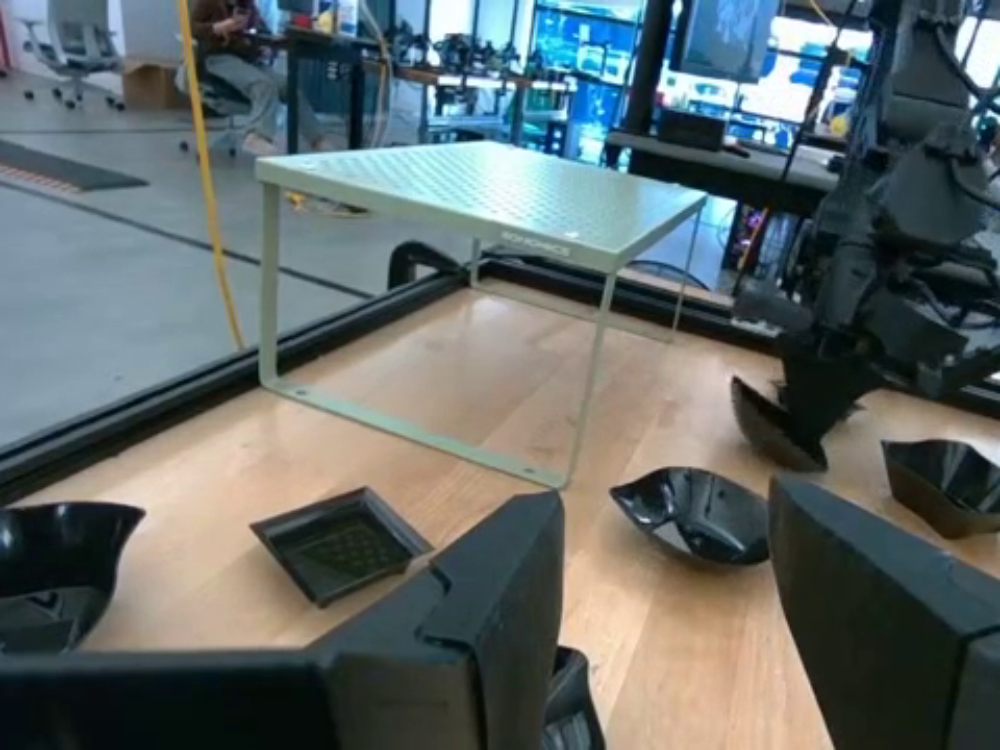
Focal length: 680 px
Jaw opening for the small square plate near column 344, row 542?
My estimate is 0.058m.
